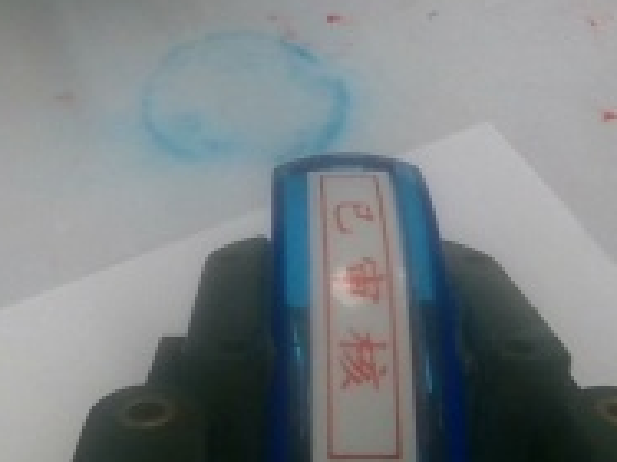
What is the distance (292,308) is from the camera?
8.5 cm

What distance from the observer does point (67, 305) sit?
13.7 centimetres

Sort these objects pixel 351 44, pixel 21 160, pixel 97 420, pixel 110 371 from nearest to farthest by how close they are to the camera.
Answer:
1. pixel 97 420
2. pixel 110 371
3. pixel 21 160
4. pixel 351 44

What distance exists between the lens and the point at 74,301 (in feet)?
0.452

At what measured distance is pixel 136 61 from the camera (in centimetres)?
17.9

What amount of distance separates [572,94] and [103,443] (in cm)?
14.9

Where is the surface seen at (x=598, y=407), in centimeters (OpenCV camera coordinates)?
(2.9, 1.8, 7.1)

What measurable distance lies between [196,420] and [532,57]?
0.147 m

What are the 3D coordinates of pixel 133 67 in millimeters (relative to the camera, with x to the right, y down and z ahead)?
(-43, -40, 177)

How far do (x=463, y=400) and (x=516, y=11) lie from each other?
0.142 metres

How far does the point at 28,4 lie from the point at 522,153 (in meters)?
0.132

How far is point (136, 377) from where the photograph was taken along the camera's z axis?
5.07 inches

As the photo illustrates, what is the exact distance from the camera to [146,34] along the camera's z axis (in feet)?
0.605

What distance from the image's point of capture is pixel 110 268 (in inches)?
5.61

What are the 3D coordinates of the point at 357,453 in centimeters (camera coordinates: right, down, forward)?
(0.5, 2.4, 7.7)

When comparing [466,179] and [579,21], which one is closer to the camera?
[466,179]

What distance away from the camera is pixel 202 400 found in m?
0.074

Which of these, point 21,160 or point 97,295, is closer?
point 97,295

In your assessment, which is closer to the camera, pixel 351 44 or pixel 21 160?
pixel 21 160

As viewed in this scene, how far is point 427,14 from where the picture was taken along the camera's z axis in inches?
7.57

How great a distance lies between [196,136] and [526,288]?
79 mm

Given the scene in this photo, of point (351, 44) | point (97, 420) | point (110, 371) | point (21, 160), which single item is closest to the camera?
point (97, 420)

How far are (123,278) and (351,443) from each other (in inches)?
3.05
